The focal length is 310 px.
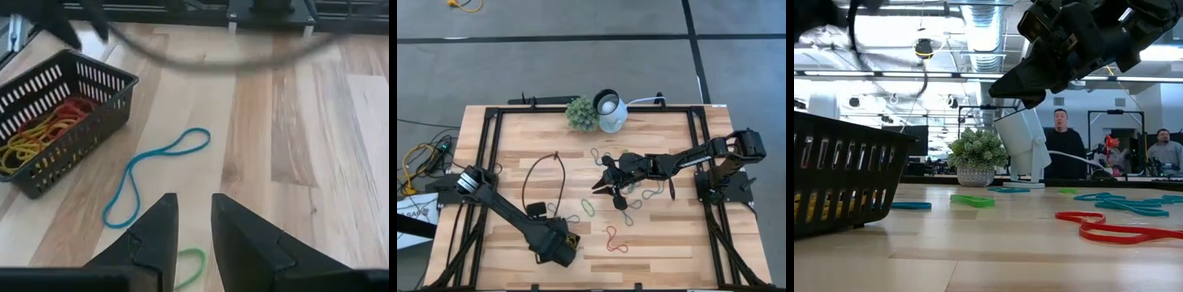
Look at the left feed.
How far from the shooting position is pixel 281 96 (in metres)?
0.368

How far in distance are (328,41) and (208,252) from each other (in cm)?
34.7

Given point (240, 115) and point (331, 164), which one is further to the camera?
point (240, 115)

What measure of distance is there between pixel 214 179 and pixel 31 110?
208 mm

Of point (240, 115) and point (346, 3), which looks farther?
point (346, 3)

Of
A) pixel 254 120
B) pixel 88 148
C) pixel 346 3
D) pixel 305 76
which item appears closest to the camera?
pixel 88 148

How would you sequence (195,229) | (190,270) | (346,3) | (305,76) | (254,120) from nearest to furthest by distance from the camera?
(190,270) → (195,229) → (254,120) → (305,76) → (346,3)

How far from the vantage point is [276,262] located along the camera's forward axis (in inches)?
2.45

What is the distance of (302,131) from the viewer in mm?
328

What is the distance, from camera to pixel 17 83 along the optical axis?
0.990 ft

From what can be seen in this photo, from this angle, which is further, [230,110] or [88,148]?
[230,110]

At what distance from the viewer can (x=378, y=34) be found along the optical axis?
1.531 feet

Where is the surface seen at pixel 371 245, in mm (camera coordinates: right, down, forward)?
(132, 75, 244)

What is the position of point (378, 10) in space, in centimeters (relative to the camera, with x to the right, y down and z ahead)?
(26.8, -19.9, 48.1)

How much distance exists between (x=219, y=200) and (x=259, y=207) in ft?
0.569

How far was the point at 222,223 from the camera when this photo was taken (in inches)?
3.58

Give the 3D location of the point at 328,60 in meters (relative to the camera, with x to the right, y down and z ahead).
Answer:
(0.173, -0.111, 0.421)

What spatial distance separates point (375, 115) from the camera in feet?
1.140

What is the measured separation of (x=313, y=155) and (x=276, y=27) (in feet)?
0.777

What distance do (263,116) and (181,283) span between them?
19.8 cm

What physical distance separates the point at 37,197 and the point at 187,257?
141mm

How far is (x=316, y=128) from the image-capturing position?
13.05 inches

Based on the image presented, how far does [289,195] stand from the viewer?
273 mm
